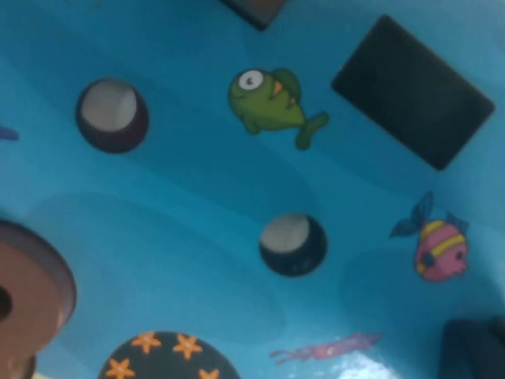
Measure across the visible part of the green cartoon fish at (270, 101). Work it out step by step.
Real size ≈ 1.8 cm
Edge pixels: (246, 71), (307, 148)
Size in pixels = sqrt((307 - 246)^2 + (148 - 71)^2) = 98 px
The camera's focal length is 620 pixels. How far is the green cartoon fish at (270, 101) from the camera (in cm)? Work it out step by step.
Depth = focal length * real size / size in pixels = 620 * 1.8 / 98 = 11.4 cm
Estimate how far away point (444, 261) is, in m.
0.125
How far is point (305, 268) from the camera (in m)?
0.126
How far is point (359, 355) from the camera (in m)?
0.132
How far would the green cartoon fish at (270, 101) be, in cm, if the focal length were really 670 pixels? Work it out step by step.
Depth = focal length * real size / size in pixels = 670 * 1.8 / 98 = 12.3 cm
